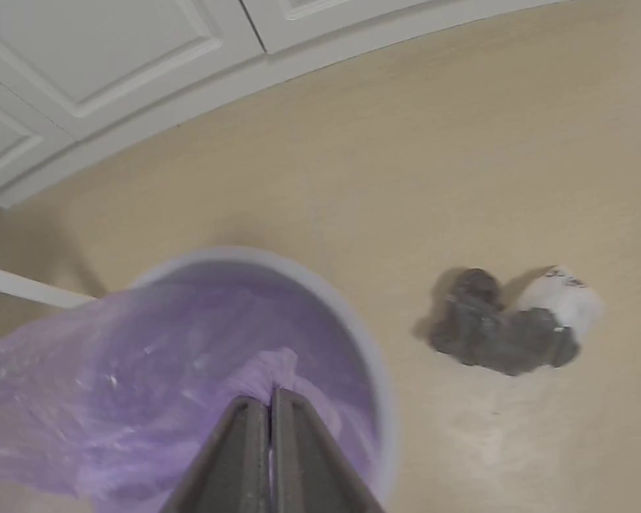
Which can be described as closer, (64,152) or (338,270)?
(338,270)

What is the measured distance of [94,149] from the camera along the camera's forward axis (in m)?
0.577

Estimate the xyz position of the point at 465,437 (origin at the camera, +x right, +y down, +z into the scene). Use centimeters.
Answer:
(17.1, 20.7, 36.4)

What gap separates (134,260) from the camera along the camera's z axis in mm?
524

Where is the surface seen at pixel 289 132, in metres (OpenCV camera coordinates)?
(-0.047, -0.202, 0.530)

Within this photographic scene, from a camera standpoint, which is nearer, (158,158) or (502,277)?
(502,277)

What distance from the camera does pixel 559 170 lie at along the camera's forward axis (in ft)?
1.379

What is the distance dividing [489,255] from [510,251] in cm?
2.8

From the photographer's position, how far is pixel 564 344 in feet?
1.004

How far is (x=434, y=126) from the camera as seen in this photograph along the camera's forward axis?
478 millimetres

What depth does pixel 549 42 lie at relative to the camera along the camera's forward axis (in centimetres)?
47.4

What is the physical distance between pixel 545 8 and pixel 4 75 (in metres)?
0.960

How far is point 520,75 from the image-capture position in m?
0.470

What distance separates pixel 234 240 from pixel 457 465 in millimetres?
415

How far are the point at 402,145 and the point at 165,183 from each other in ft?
1.336

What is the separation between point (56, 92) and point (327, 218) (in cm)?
49.3

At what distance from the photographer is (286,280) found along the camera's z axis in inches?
8.10

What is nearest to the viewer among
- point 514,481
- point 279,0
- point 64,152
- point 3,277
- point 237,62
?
point 3,277

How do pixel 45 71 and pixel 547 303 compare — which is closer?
pixel 547 303

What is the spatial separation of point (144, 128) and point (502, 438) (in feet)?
2.444

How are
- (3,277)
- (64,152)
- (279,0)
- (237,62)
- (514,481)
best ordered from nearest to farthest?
(3,277), (514,481), (279,0), (237,62), (64,152)

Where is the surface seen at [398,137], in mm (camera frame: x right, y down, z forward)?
(119, -172, 486)

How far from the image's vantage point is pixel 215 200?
0.524 meters
